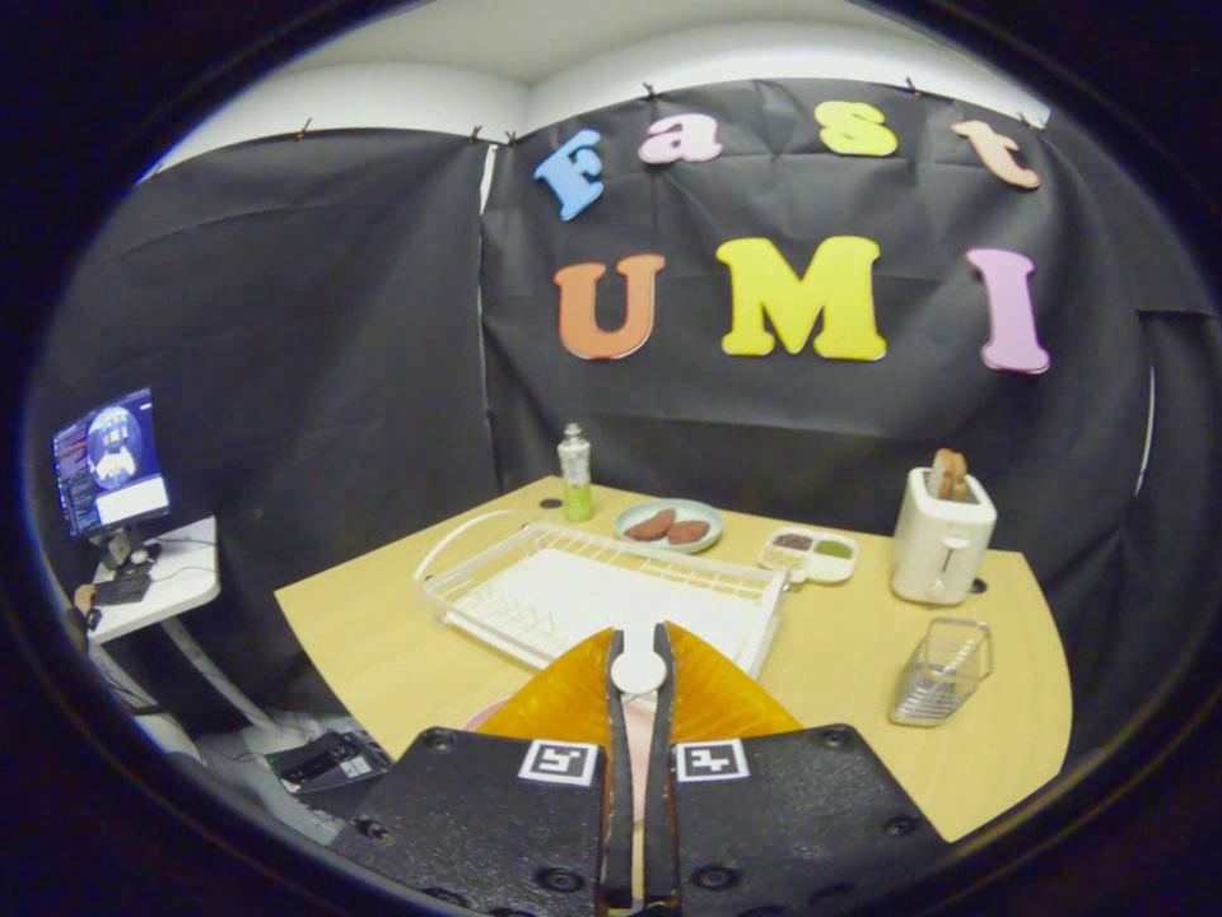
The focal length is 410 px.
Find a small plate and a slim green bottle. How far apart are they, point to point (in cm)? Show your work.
Small plate: pixel (695, 511), depth: about 81.1 cm
Slim green bottle: pixel (575, 447), depth: about 74.7 cm
Difference in the image plane: about 26.8 cm
Depth difference = 81.1 - 74.7 = 6.4 cm
Distance = sqrt(difference in the image plane^2 + depth difference^2) = sqrt(26.8^2 + 6.4^2) = 27.6 cm
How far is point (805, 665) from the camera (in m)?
0.378
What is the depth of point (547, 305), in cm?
101.4
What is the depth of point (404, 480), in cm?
93.9
